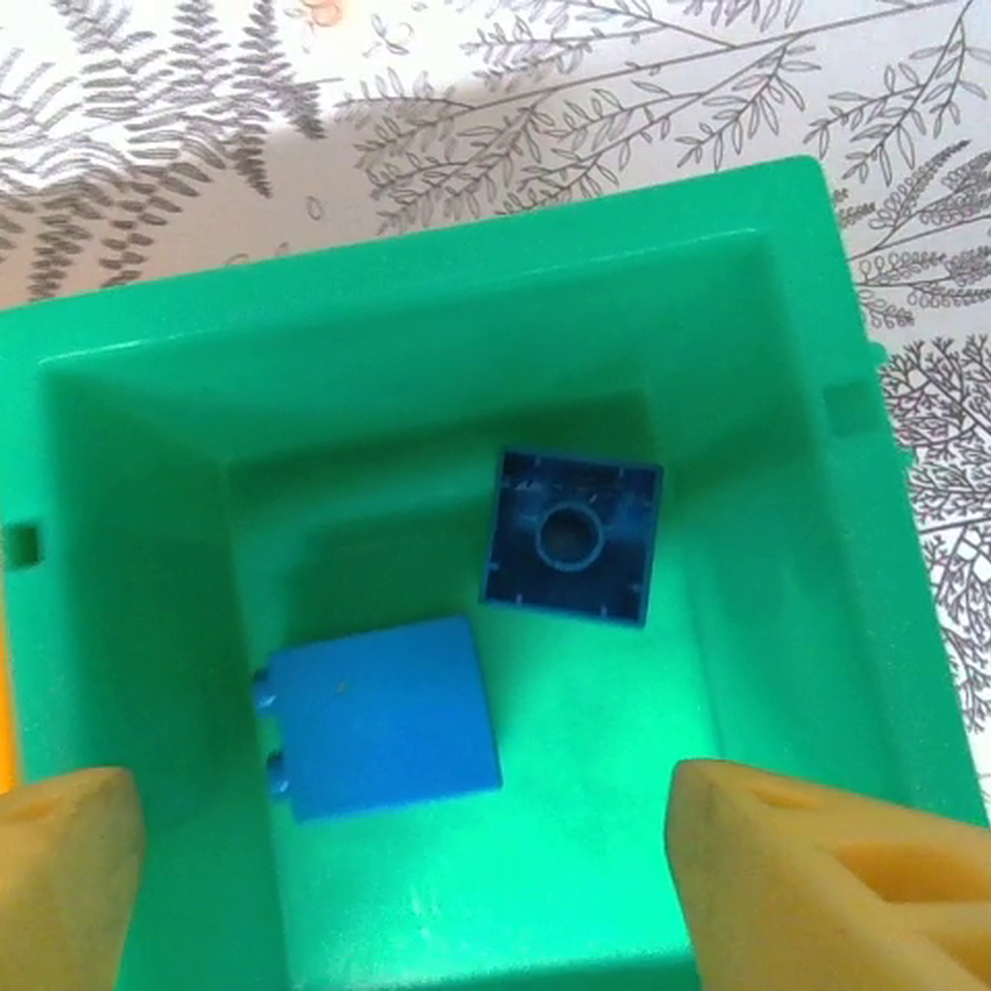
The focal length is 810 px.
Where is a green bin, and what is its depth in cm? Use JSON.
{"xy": [760, 413], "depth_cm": 11.7}
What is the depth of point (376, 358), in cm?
12.9
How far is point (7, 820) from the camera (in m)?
0.077
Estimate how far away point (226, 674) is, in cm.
16.5
